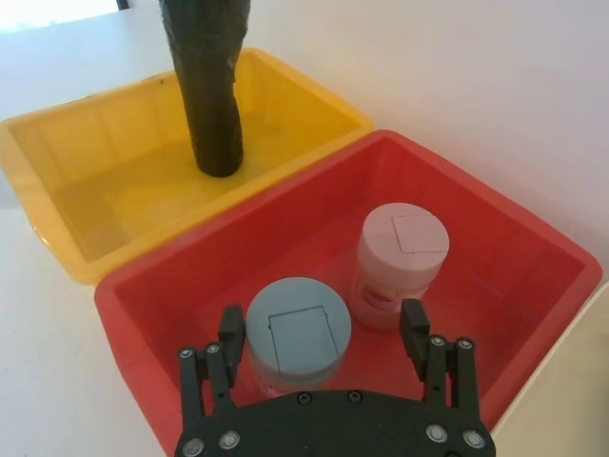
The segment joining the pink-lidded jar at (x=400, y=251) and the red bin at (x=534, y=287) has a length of 11.6 centimetres.
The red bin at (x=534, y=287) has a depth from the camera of 24.7 centimetres.
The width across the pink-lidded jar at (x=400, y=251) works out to 4.4 centimetres.
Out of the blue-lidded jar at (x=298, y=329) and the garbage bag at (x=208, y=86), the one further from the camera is the garbage bag.
